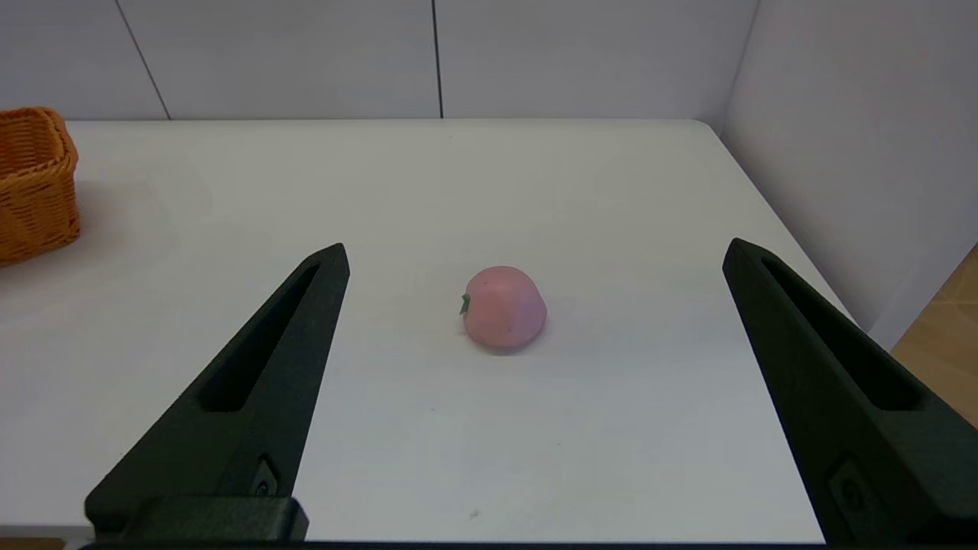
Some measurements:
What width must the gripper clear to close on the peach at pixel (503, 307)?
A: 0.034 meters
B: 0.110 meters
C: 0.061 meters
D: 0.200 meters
C
